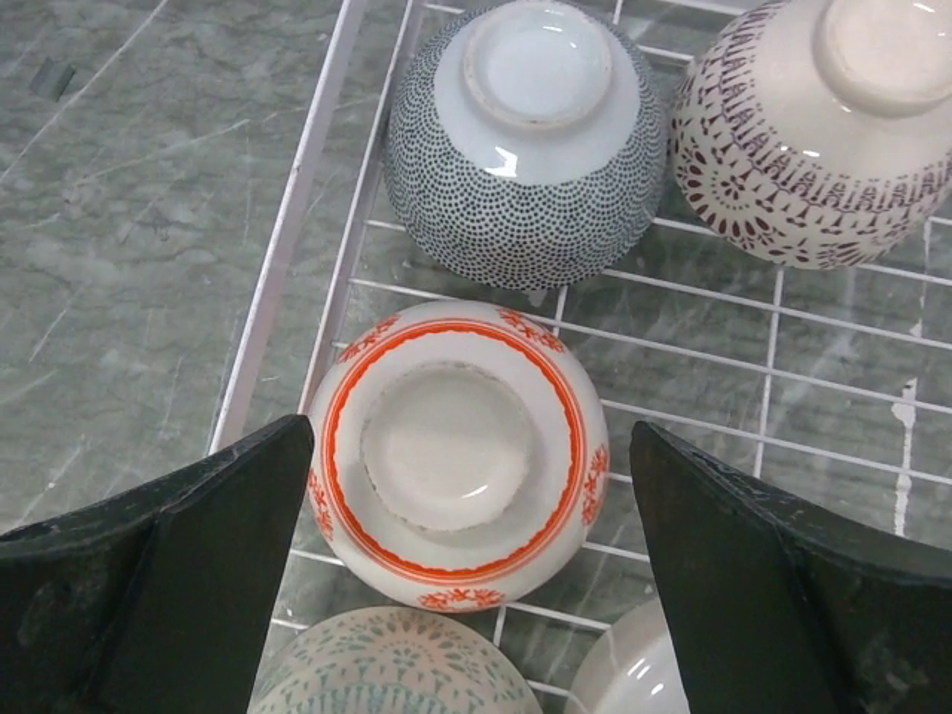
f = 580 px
**How far in the gripper's pointing direction does the dotted bowl at [524, 142] lie beyond the fingertips? Measure in metres. Number only.**
0.094

**Report the distance the rack at [347, 244] lies ahead of the fingertips along the gripper's heading. Measure in metres. Number only.**
0.099

**Tool tip moves 0.05m along its heading. Still short of the maroon-patterned bowl at [833, 125] afterwards? Yes or no?**
Yes.

**What's the sideways correction so the jaws line up with the dotted bowl at [524, 142]? Measure in metres. Number only. Count right as positive.**
+0.014

**The red-banded bowl at [457, 435]: how far in front of the fingers, along the direction the hand points? Measure in metres. Number only.**
0.007

**how far from the orange-ringed bowl at [448, 466] are the gripper tips right now
Measure in metres. Number only.**
0.018

**left or right of the gripper, the rack at [347, 244]?**
left

